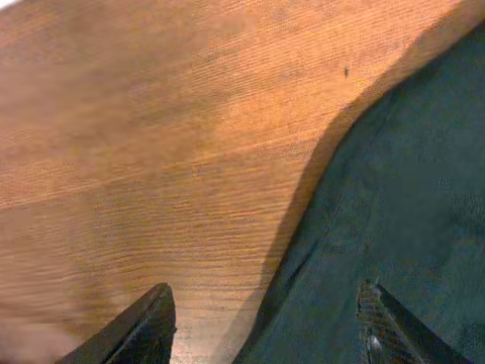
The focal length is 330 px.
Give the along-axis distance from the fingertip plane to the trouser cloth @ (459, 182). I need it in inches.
Roughly 3.6 in.
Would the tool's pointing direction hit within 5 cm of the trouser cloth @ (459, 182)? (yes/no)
No.
